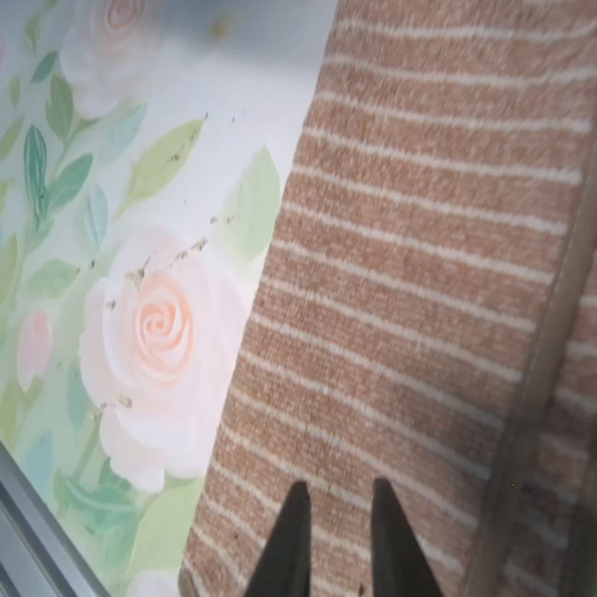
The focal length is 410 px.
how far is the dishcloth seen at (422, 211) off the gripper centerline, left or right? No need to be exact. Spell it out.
right: three centimetres
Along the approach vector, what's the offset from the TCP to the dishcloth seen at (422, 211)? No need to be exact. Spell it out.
eight centimetres
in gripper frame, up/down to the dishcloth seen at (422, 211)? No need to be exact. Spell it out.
up: four centimetres
